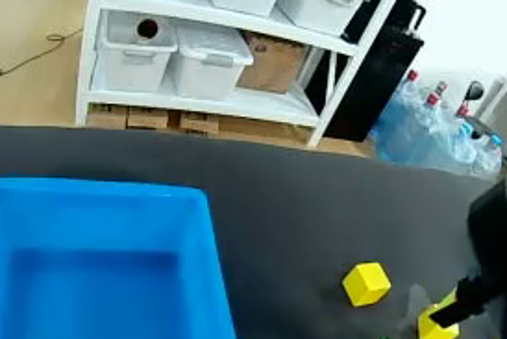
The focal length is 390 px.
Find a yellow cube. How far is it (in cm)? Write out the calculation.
Location: (367, 284)
Endpoints: (346, 293), (386, 273)
Size in pixels = √((386 − 346)² + (293 − 273)²) = 45 px
Actual size ≈ 4.4 cm
Distance = focal length × actual size ÷ size in pixels = 390 × 4.4 ÷ 45 = 38.1 cm
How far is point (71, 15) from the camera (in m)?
1.893
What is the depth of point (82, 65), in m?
1.218
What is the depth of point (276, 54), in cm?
161.4
